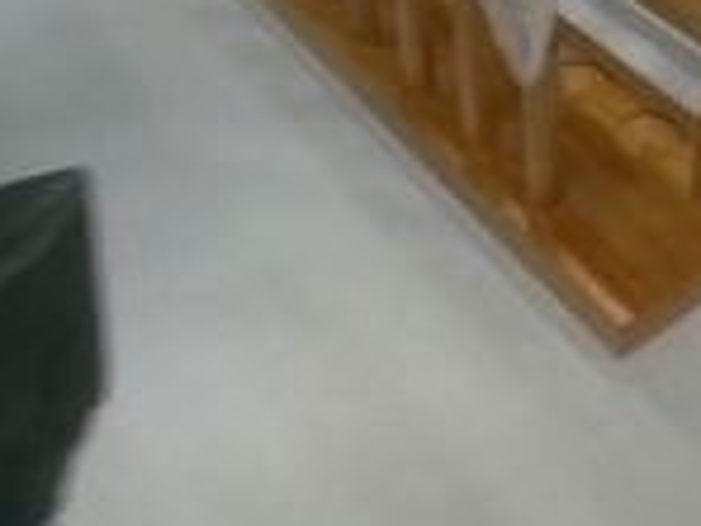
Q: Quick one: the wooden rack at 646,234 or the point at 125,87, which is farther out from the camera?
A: the point at 125,87
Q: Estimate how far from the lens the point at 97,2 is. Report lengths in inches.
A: 15.3 in
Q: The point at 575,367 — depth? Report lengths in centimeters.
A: 26.4 cm
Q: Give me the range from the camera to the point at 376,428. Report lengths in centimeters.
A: 26.1 cm
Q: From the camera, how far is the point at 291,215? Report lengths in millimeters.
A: 309 mm
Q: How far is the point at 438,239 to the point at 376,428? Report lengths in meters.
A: 0.062 m
